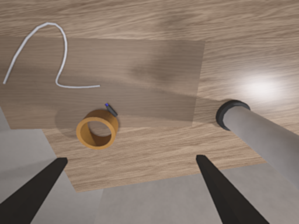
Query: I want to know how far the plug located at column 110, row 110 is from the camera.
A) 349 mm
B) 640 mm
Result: A
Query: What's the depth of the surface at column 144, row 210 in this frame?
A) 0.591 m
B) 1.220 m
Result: A
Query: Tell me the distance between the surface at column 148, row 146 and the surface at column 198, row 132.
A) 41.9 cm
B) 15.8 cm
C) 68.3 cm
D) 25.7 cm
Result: B
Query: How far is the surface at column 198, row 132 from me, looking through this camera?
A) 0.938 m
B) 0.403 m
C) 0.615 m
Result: B
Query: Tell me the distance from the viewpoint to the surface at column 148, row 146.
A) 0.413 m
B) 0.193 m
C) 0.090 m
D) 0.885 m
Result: A
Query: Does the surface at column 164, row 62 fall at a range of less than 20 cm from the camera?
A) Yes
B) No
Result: B
